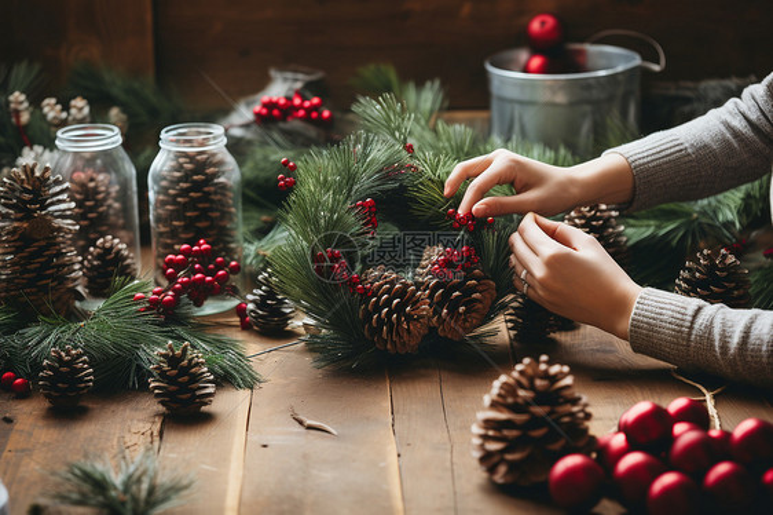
Prompt: Estimate the depth separation of the glass jar at <196, 200> relative to the small pine cone at <530, 423>.
A) 0.07 m
B) 0.62 m
C) 0.30 m
D) 0.15 m
Response: C)

Prompt: Estimate the depth separation of the galvanized metal bucket at <568, 97> relative to the shiny red bauble at <636, 475>.
A) 0.51 m
B) 1.43 m
C) 2.39 m
D) 0.86 m
Response: A)

Prompt: Estimate the depth separation of point <714, 26> relative to point <740, 351>.
A) 0.85 m
B) 0.59 m
C) 1.24 m
D) 1.81 m
Response: B)

Prompt: Estimate the depth separation of point <281, 53> relative to the red berry cluster at <190, 278>.
A) 0.97 m
B) 0.48 m
Response: B)

Prompt: depth of point <753, 43>
A) 1.67 m
B) 3.37 m
Response: A)

Prompt: Distance, the galvanized metal bucket at <568, 97> to the glass jar at <196, 200>?
A) 0.43 m
B) 0.27 m
Response: A)

